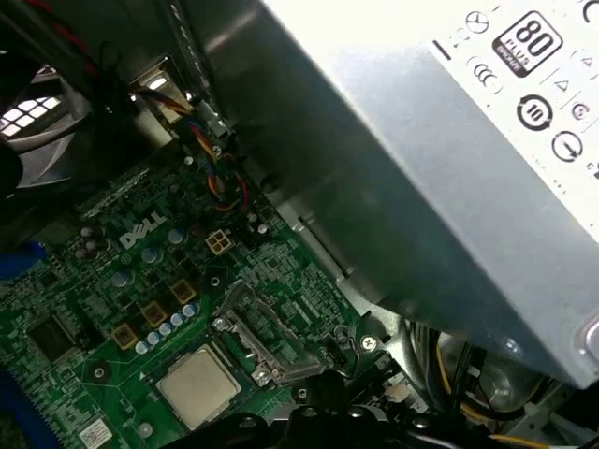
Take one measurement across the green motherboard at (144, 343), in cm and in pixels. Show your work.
Real size ≈ 15.9 cm
Opposite edges: (44, 417), (296, 234)
Size in pixels = √((296 - 44)² + (417 - 234)²) = 311 px
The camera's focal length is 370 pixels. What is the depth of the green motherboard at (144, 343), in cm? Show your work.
Distance = focal length × real size / size in pixels = 370 × 15.9 / 311 = 18.9 cm
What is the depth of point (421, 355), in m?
0.20
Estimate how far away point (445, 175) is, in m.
0.06
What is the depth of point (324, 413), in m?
0.10
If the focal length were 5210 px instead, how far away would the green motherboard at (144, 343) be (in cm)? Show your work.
Distance = focal length × real size / size in pixels = 5210 × 15.9 / 311 = 266.4 cm
